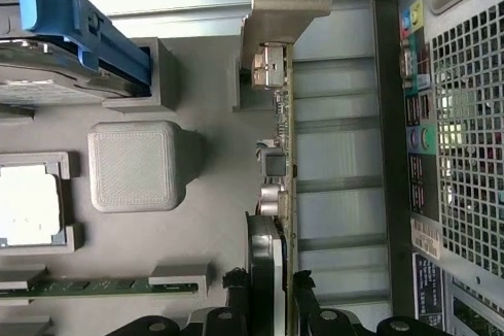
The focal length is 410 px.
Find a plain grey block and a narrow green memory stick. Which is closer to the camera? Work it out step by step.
Plain grey block: pixel (134, 167), depth ≈ 12.7 cm
Narrow green memory stick: pixel (88, 287), depth ≈ 25.7 cm
Comparison: 12.7 < 25.7
Answer: plain grey block
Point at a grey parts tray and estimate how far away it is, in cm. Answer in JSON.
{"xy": [196, 118], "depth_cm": 26.7}
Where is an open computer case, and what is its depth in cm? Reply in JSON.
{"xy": [496, 118], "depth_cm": 16.4}
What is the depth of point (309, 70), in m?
0.270
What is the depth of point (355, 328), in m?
0.107
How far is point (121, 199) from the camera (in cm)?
12.8
